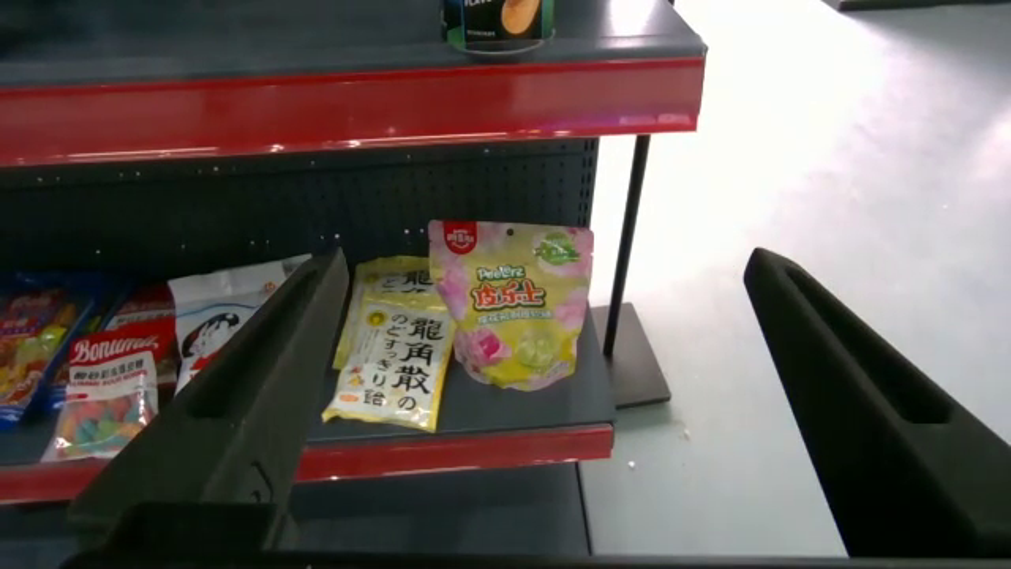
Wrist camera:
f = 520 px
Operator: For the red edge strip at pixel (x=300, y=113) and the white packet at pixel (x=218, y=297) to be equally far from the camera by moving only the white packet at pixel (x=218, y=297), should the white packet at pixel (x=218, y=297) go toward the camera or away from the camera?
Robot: Toward the camera
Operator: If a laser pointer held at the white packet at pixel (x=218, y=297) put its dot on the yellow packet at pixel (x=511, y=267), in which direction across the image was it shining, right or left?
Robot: Right
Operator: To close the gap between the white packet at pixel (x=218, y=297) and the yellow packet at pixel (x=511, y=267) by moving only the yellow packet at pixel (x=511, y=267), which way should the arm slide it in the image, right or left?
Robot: Left
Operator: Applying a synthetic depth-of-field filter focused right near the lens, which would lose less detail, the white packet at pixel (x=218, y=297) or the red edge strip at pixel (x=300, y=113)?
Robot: The red edge strip
